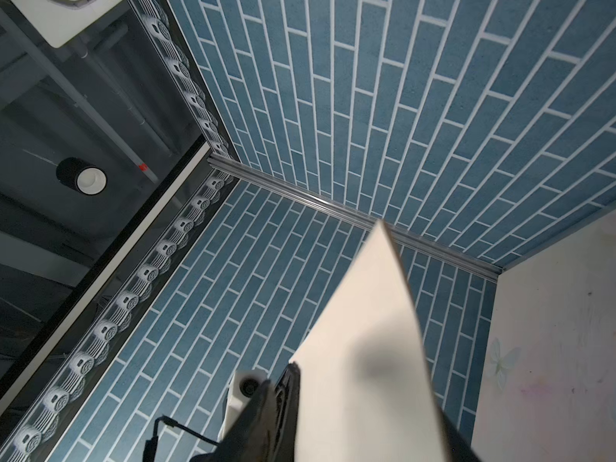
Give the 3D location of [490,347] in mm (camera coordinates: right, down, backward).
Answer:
(420, 250, -544)

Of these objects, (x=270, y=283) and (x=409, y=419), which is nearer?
(x=409, y=419)

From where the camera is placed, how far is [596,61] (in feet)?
0.914

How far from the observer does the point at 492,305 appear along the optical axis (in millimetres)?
655

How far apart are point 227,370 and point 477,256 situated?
2.355 ft

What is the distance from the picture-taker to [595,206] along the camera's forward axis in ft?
1.339

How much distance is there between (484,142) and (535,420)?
0.426 m

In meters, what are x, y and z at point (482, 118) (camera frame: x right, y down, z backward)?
(0.280, -0.169, -0.395)

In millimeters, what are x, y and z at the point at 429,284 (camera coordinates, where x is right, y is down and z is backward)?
(344, 142, -694)

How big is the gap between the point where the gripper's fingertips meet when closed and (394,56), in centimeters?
44.4

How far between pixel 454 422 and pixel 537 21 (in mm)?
703

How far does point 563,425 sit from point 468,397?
0.290 metres

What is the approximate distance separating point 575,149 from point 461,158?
16.2 centimetres

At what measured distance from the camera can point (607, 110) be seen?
0.305 meters

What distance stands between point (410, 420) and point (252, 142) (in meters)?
0.779

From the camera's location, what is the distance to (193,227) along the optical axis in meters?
0.842

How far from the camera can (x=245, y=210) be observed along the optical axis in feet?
2.803

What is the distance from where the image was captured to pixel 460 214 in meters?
0.584

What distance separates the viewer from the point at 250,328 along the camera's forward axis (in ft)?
2.267

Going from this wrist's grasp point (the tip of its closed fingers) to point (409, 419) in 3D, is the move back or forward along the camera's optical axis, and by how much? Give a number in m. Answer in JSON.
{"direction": "back", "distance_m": 0.023}

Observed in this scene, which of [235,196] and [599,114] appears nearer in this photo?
[599,114]

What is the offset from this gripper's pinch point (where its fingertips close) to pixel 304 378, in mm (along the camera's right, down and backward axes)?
(-11, 29, -62)

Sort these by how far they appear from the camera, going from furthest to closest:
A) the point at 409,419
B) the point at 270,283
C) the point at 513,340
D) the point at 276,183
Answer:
the point at 276,183 > the point at 270,283 > the point at 513,340 > the point at 409,419

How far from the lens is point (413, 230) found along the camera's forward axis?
0.730 metres

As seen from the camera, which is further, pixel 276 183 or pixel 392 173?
pixel 276 183

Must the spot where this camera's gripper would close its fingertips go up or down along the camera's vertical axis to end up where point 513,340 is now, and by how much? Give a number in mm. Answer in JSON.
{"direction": "down", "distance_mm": 153}

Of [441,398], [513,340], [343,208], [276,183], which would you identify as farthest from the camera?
[276,183]
